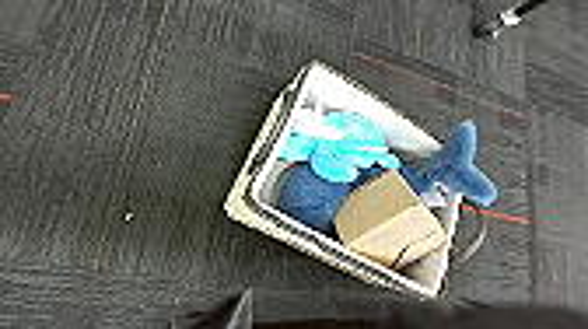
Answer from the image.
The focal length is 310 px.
1. will need to grip the brown box at (390, 229), how wide is it
Round it.
5 in
